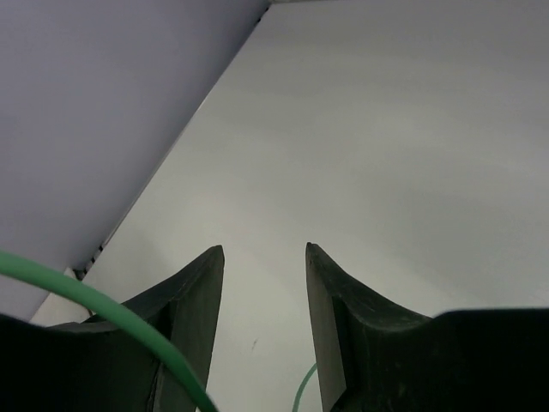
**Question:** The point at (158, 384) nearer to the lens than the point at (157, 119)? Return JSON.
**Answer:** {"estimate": true}

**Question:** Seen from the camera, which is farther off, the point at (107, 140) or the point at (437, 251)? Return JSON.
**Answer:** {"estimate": "point at (107, 140)"}

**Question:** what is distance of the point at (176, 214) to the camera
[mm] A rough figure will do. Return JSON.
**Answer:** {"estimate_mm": 579}

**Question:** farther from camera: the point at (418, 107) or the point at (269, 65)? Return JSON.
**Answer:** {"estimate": "point at (269, 65)"}

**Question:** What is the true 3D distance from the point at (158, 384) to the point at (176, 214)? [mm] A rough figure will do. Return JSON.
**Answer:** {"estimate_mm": 535}

